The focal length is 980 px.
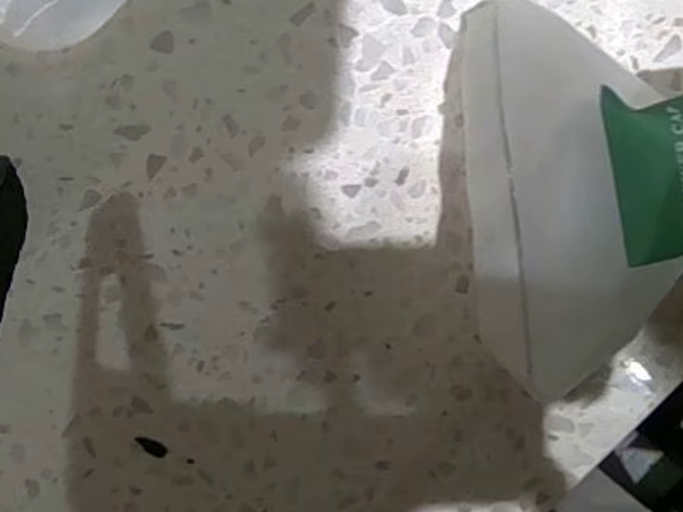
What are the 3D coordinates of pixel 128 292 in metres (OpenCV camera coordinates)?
(-0.040, 0.007, 0.179)

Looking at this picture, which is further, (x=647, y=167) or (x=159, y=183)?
(x=159, y=183)

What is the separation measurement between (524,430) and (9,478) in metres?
0.101

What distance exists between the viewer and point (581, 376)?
0.158 metres

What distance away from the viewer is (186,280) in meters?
0.180

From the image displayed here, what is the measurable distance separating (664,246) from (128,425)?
103 mm

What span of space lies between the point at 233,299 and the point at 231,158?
2.7cm

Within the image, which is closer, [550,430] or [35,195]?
[35,195]

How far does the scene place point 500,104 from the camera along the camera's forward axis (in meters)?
0.159

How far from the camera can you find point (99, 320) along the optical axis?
0.180m

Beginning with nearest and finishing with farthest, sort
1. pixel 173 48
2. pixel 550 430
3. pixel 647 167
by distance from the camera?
pixel 647 167, pixel 173 48, pixel 550 430

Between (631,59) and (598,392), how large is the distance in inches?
2.58

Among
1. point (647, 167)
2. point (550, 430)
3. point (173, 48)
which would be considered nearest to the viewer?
point (647, 167)

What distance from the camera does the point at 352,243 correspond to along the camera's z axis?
18.2 centimetres

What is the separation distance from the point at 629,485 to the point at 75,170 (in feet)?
2.876

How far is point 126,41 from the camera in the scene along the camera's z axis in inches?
6.63

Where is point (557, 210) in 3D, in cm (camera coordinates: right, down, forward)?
(3.3, -0.7, 15.1)

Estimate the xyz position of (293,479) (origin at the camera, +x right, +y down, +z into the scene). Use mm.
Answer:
(-10, 44, 193)

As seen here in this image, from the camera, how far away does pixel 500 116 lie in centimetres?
15.9

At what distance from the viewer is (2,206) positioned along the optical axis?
0.410ft

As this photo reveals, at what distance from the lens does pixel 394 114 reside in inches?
6.98

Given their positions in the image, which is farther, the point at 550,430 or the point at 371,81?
the point at 550,430

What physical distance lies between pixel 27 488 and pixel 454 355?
0.086 metres
